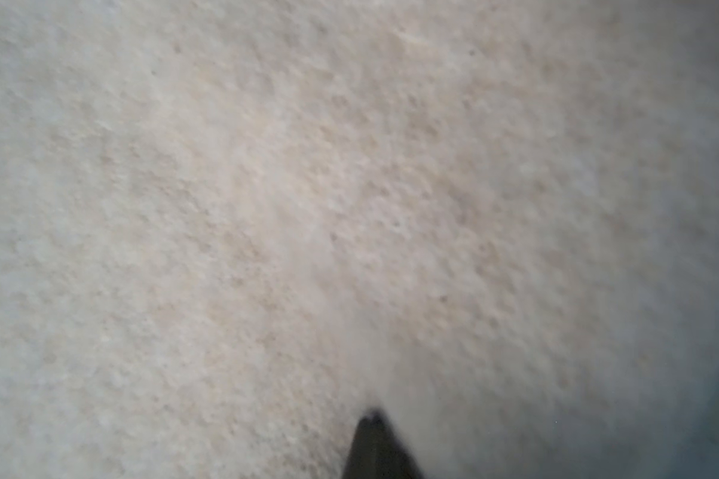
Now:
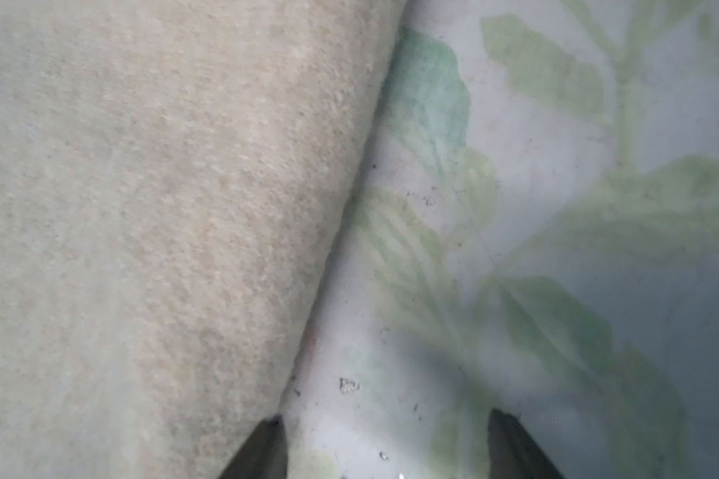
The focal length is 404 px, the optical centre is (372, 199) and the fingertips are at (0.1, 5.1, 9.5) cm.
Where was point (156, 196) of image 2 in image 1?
[367, 180]
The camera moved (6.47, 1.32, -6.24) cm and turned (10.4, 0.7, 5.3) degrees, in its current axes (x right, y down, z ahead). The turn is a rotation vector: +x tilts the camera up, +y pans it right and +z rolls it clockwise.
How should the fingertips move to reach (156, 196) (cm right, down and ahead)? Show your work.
Same point in image 1: (367, 180)
Lens distortion: small
With the camera's turn undone = (367, 180) rotated by (-10.4, -0.7, -5.3) degrees = (364, 254)
Disparity in x = 364 - 156 = 208 px
Pixels from centre = 364 - 372 = -8 px
Depth = (focal length * move right - pixels from centre * move ahead) / disparity = (404 * 6.47 - (-8) * (-6.24)) / 208 = (2613.88 - 49.92) / 208 = 2563.96 / 208 = 12.3 cm
Right of the camera = (x - centre x) * depth / focal length = (156 - 372) * 12.3 / 404 = -6.6 cm
Down from the camera = (y - centre y) * depth / focal length = (196 - 199) * 12.3 / 404 = -0.1 cm
From the fingertips = (right, down, depth) - fingertips = (-6.6, -0.1, 12.3) - (0.1, 5.1, 9.5) = (-6.7, -5.2, 2.8) cm
Between the fingers? no
